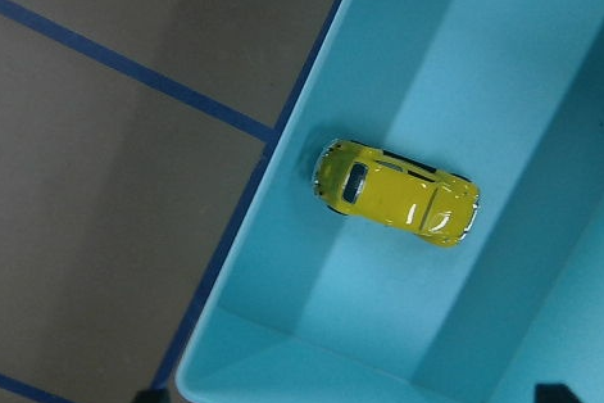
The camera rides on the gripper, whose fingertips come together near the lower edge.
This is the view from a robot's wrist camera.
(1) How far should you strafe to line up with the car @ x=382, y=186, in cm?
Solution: right: 3.5 cm
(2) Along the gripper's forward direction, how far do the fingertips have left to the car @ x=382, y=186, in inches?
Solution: approx. 8.2 in
